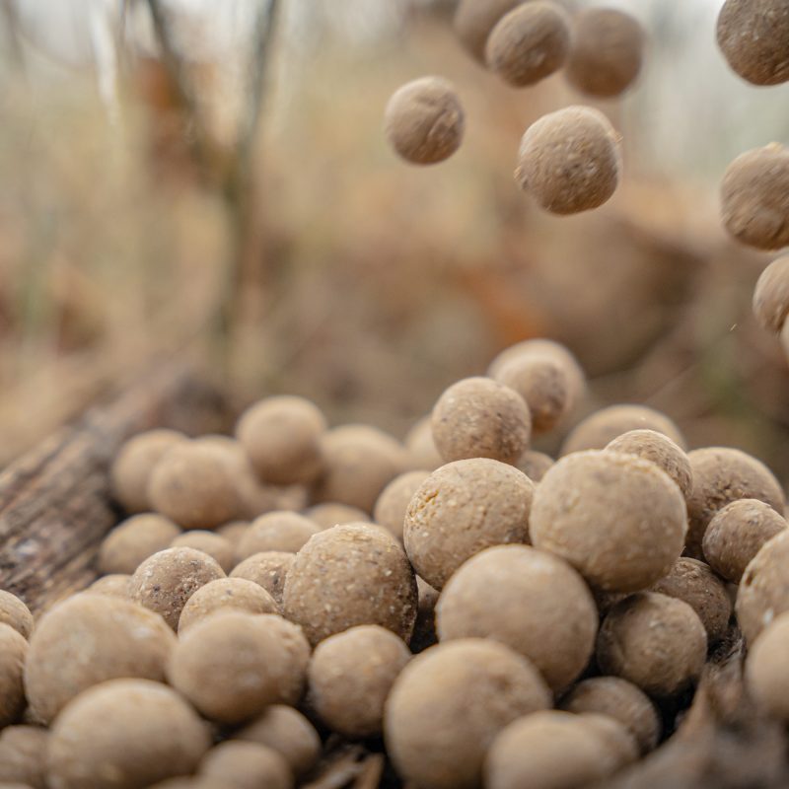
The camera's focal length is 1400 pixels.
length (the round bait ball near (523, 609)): 2.0 centimetres.
